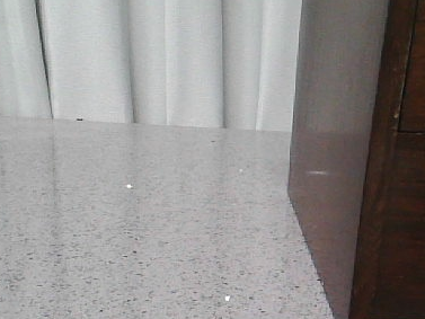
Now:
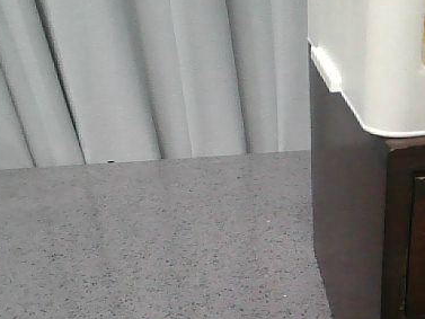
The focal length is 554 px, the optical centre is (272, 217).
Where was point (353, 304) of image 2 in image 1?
[334, 171]
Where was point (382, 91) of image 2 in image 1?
out of view
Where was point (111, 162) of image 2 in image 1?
[79, 120]
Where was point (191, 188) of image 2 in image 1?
[161, 143]
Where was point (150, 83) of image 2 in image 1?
[133, 40]
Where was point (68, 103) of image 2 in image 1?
[44, 50]
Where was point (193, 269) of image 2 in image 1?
[156, 194]
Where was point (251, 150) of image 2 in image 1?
[228, 125]
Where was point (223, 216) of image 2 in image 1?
[194, 164]
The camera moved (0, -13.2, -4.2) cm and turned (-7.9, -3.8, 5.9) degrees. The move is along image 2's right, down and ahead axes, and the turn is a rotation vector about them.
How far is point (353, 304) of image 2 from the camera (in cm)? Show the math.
Match in image 1: (334, 171)
Lens distortion: small
Without the rotation = (334, 171) rotated by (7.9, 3.8, -5.9) degrees = (364, 84)
Shift in y = 84 - 304 = -220 px
Pixels from centre = 84 - 217 = -133 px
Depth = (focal length * move down - pixels from centre * move ahead) / shift = (554 * (-13.2) - (-133) * (-4.2)) / (-220) = (-7312.8 - 558.6) / (-220) = -7871.4 / (-220) = 35.8 cm
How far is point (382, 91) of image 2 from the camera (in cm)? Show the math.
Match in image 1: out of view, so can't triangulate
Depth by eye ≈ 24.3 cm
